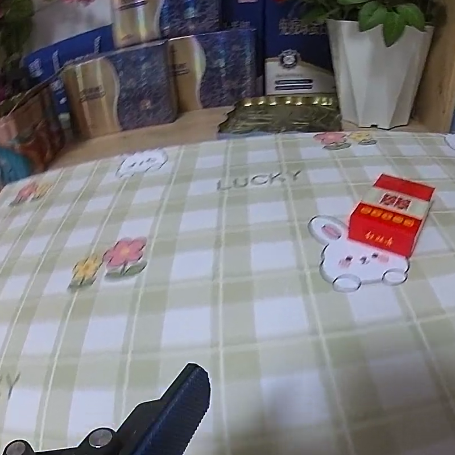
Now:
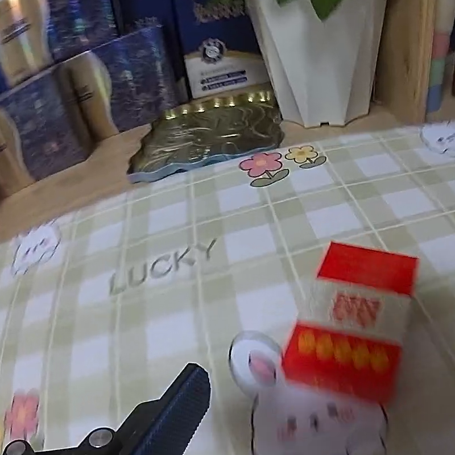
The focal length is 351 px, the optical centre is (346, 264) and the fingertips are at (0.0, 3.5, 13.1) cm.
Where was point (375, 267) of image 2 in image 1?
[407, 187]
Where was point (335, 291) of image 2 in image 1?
[382, 193]
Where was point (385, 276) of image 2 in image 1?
[413, 191]
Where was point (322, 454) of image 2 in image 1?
[367, 277]
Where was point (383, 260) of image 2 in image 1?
[413, 185]
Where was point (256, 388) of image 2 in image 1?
[326, 240]
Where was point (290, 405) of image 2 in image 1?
[348, 251]
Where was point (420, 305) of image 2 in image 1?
[433, 217]
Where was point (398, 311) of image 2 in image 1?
[421, 206]
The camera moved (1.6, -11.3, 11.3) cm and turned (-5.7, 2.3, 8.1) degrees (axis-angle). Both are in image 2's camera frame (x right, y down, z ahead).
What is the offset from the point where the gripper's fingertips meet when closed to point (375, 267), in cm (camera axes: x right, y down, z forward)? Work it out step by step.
Same point in image 1: (407, 187)
Lens distortion: small
Without the rotation = (407, 187) rotated by (5.7, -2.3, -8.1) degrees = (380, 143)
Disparity in y = 143 - 267 = -124 px
Pixels from centre = 143 - 264 = -121 px
Depth = (focal length · move down - pixels from centre · move ahead) / disparity = (351 · (-11.3) - (-121) · 11.3) / (-124) = (-3966.3 - (-1367.3)) / (-124) = -2599 / (-124) = 21.0 cm
Right of the camera = (x - centre x) · depth / focal length = (375 - 346) · 21.0 / 351 = 1.7 cm
Down from the camera = (y - centre y) · depth / focal length = (267 - 264) · 21.0 / 351 = 0.2 cm
Offset = (right, down, depth) - fingertips = (1.7, 0.2, 21.0) - (0.0, 3.5, 13.1) = (1.7, -3.3, 7.9) cm
Between the fingers? no
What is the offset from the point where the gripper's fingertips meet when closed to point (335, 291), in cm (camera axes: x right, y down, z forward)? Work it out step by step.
Same point in image 1: (382, 193)
Lens distortion: small
Without the rotation = (382, 193) rotated by (5.7, -2.3, -8.1) degrees = (356, 153)
Disparity in y = 153 - 291 = -138 px
Pixels from centre = 153 - 264 = -111 px
Depth = (focal length · move down - pixels from centre · move ahead) / disparity = (351 · (-11.3) - (-111) · 11.3) / (-138) = (-3966.3 - (-1254.3)) / (-138) = -2712 / (-138) = 19.7 cm
Right of the camera = (x - centre x) · depth / focal length = (335 - 346) · 19.7 / 351 = -0.6 cm
Down from the camera = (y - centre y) · depth / focal length = (291 - 264) · 19.7 / 351 = 1.5 cm
Offset = (right, down, depth) - fingertips = (-0.6, 1.5, 19.7) - (0.0, 3.5, 13.1) = (-0.6, -2.0, 6.6) cm
Between the fingers? no
